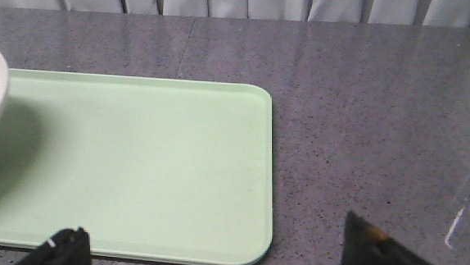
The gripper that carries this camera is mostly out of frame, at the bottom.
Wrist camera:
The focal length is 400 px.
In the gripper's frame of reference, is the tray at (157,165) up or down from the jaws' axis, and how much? Down by 9.3cm.
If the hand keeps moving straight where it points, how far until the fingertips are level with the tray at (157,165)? 27.8cm.
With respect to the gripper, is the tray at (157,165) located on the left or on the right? Left.
